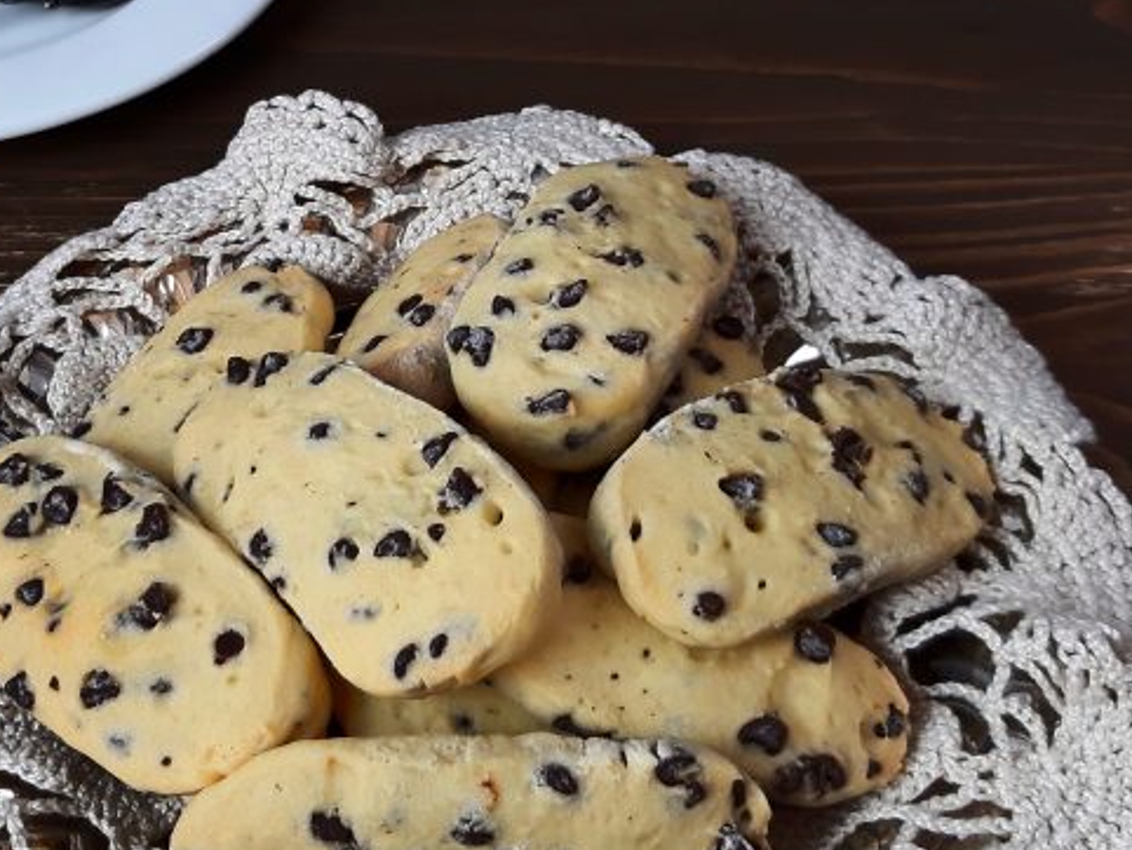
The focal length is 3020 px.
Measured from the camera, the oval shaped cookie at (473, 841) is 0.463 m away.
